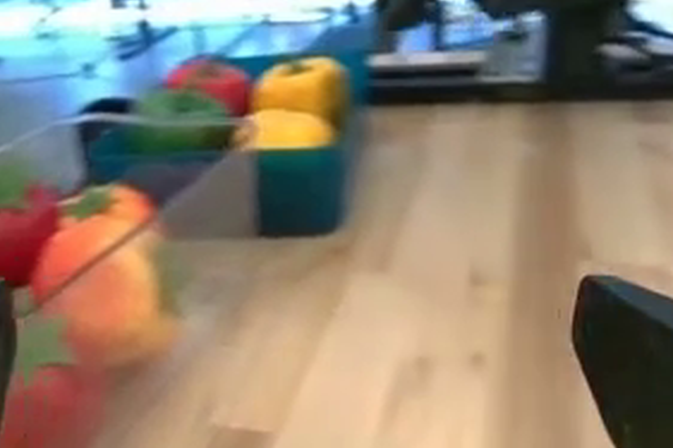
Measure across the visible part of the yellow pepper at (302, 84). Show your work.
Real size ≈ 6.8 cm
Edge pixels: (262, 78), (345, 92)
Size in pixels = sqrt((345 - 262)^2 + (92 - 78)^2) = 84 px
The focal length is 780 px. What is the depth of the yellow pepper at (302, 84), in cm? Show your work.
Depth = focal length * real size / size in pixels = 780 * 6.8 / 84 = 63.1 cm
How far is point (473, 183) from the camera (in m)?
0.57
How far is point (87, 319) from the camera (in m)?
0.34
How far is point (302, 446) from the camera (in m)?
0.35
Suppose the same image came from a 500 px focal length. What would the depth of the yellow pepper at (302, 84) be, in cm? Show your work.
Depth = focal length * real size / size in pixels = 500 * 6.8 / 84 = 40.5 cm
